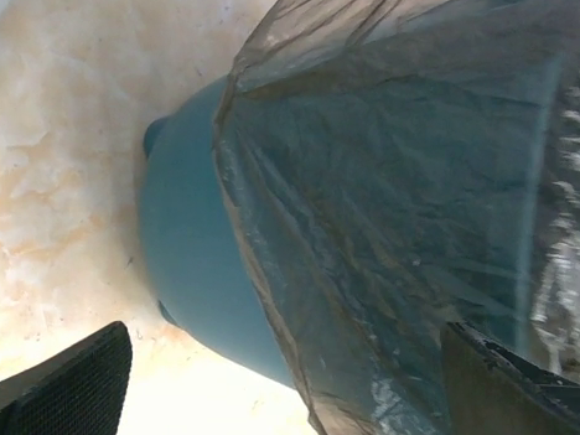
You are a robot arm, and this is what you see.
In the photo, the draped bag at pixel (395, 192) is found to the right of the gripper.
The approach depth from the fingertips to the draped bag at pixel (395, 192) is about 42 millimetres.
